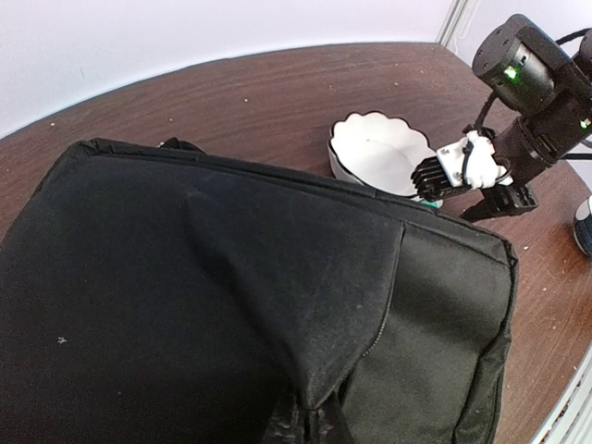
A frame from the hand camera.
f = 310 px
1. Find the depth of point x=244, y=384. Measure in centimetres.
13.0
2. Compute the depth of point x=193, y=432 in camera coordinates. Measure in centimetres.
12.0
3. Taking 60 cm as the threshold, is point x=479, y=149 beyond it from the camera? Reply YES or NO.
NO.
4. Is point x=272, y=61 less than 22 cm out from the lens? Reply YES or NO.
NO.
